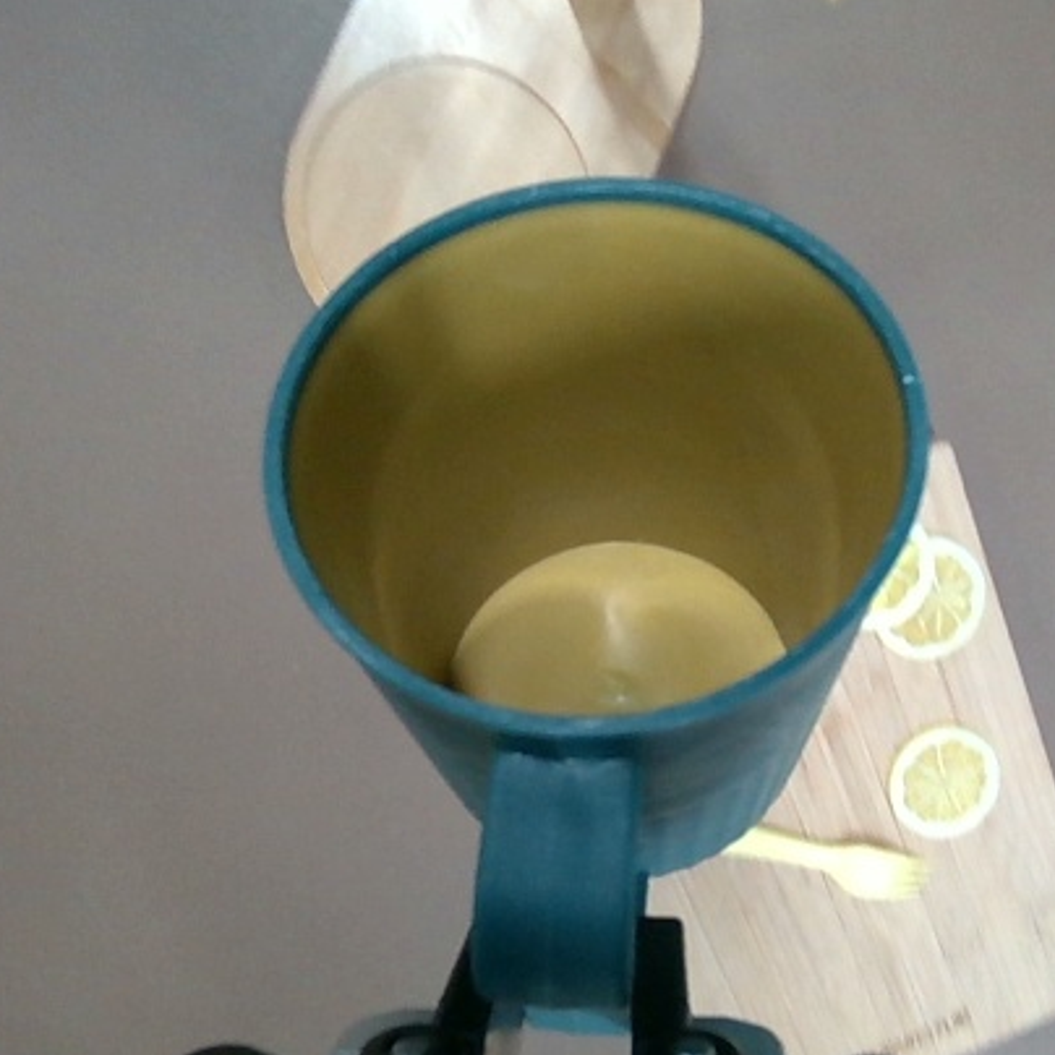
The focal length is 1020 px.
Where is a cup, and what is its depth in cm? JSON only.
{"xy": [599, 434], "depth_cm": 17.2}
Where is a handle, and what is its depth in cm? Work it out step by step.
Position in the image: (560, 886)
Edges: (548, 1007), (573, 758)
Span in the image = sqrt((573 - 548)**2 + (1007 - 758)**2) = 250 px
True span ~ 2.8 cm
Depth = focal length * true span / span in the image = 1020 * 2.8 / 250 = 11.4 cm
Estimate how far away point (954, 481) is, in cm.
47.8
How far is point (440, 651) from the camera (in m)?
0.182
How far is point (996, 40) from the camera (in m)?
0.438
